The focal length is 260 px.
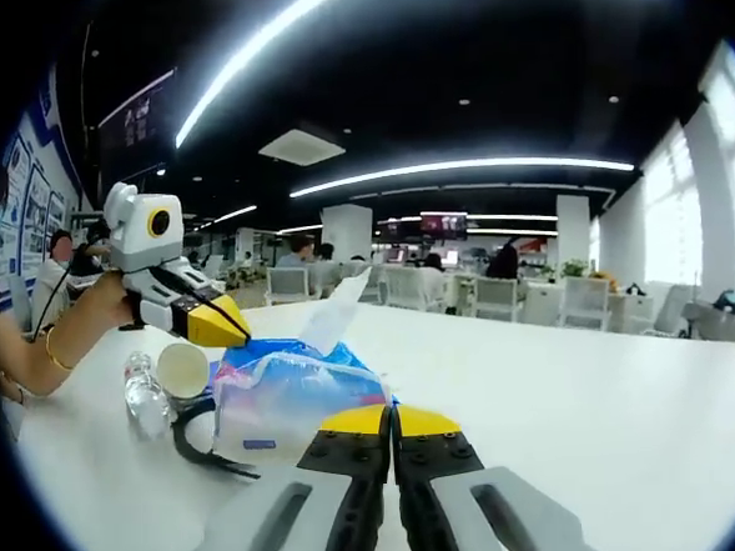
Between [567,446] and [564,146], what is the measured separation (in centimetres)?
389.2

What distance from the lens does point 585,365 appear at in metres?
0.40

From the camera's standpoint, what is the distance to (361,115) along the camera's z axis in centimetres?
276.8

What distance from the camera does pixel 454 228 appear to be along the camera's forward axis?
10.640ft

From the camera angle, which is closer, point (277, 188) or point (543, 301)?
point (543, 301)

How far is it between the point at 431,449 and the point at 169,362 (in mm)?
325

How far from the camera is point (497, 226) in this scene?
4524 mm

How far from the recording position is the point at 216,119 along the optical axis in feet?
8.36

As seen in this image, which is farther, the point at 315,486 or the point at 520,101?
the point at 520,101

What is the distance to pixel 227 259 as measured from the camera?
4.91 metres

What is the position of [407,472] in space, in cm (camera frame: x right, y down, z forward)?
(1.1, 5.7, 6.1)

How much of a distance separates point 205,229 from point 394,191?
405.8 centimetres

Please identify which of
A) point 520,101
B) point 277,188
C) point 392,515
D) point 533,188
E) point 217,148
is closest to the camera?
point 392,515

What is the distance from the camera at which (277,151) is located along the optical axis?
340.2 centimetres

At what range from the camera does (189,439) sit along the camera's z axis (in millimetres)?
202

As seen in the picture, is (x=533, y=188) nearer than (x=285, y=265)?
No

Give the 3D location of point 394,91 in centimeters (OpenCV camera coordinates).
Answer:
(25.4, -191.2, 226.8)

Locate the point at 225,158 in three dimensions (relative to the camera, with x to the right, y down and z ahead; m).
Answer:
(-2.389, -1.969, 3.659)

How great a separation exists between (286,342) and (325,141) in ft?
11.44

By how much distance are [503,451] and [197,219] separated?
6.23 metres

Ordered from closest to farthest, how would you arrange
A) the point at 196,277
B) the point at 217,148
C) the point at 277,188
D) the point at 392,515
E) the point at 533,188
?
1. the point at 392,515
2. the point at 196,277
3. the point at 217,148
4. the point at 533,188
5. the point at 277,188

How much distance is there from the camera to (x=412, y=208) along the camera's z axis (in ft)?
15.96

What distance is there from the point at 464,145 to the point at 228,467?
3.94 meters
